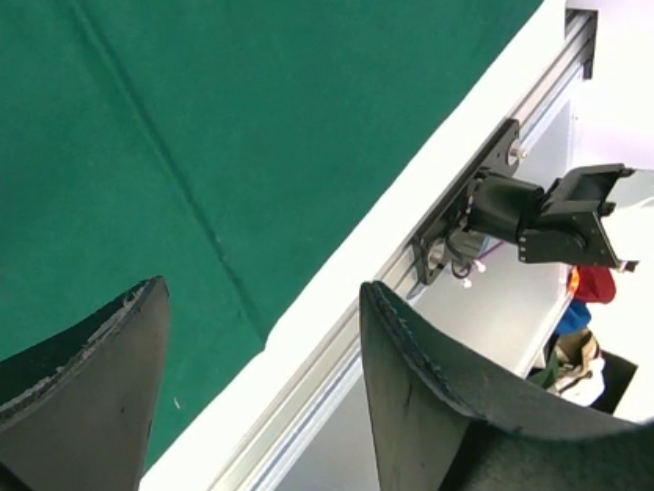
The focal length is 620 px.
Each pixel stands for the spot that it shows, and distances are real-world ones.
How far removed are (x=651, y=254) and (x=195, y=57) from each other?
39.9 centimetres

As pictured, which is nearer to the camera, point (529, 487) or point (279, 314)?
point (529, 487)

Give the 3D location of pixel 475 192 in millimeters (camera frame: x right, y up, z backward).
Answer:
(142, 52, -601)

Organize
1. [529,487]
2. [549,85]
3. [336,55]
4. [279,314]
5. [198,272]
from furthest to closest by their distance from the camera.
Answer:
1. [549,85]
2. [279,314]
3. [336,55]
4. [198,272]
5. [529,487]

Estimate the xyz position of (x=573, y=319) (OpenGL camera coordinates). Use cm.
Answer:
(52.7, -15.7, -136.2)

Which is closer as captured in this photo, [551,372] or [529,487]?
[529,487]

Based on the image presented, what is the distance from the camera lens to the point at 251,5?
12.39 inches

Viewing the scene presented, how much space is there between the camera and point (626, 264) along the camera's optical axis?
540 mm

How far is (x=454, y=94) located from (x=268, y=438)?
320 mm

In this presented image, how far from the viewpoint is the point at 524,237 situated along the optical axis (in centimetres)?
57.1

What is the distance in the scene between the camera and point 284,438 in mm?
495

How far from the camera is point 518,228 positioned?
57.7 centimetres

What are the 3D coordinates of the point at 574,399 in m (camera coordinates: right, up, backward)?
(0.572, -0.355, -1.475)

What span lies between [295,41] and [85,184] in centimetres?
15.0

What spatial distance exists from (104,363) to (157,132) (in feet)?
0.712

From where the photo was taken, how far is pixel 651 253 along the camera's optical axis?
50.7 cm

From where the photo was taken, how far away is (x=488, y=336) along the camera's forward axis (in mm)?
833

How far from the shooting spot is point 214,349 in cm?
38.4

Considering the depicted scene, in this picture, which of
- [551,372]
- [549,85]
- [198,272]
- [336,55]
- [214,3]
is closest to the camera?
[214,3]

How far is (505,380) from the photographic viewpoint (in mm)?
89

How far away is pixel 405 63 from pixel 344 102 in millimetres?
73

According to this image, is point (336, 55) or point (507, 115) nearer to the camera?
point (336, 55)
